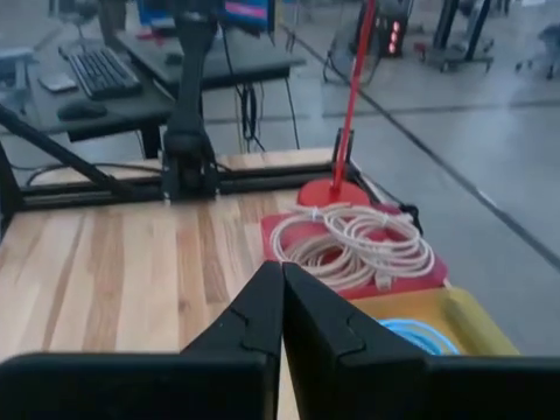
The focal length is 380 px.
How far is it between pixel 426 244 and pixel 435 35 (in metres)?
5.34

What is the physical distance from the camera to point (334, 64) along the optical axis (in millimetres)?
4665

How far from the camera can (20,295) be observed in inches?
22.18

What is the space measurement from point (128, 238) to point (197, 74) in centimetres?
35.9

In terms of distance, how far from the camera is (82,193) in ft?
2.54

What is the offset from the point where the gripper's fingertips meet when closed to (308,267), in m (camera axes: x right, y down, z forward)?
(0.041, 0.069, 0.480)

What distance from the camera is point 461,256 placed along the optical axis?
2146mm

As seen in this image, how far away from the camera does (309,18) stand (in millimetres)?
6111

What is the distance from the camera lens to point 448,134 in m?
3.38

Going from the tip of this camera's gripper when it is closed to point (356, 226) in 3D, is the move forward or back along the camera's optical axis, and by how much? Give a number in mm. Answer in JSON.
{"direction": "forward", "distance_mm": 513}

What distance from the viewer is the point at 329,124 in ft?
11.07

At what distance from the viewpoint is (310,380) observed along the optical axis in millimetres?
75

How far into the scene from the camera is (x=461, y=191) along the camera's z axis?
2.67 metres

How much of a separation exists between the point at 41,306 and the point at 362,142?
2917 mm

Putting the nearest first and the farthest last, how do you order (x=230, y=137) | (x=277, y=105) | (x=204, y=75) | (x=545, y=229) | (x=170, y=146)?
(x=170, y=146), (x=204, y=75), (x=545, y=229), (x=230, y=137), (x=277, y=105)

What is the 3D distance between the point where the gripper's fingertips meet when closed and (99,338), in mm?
510

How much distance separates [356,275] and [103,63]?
44.68 inches

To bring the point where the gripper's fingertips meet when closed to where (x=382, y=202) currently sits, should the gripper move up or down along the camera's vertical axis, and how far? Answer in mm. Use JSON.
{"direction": "up", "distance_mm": 35}

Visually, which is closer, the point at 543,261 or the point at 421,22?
the point at 543,261

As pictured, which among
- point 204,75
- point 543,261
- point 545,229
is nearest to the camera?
point 204,75

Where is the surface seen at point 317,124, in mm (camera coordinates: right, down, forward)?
(320, -746, 3356)

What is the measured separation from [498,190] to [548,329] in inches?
46.04

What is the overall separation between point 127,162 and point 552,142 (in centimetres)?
362.9

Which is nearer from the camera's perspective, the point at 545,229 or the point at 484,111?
the point at 545,229

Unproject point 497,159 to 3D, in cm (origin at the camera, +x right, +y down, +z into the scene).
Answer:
(166.9, -39.2, 307.6)

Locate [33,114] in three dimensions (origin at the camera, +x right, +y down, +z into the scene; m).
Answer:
(-0.653, -0.252, 0.947)

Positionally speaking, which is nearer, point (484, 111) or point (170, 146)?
point (170, 146)
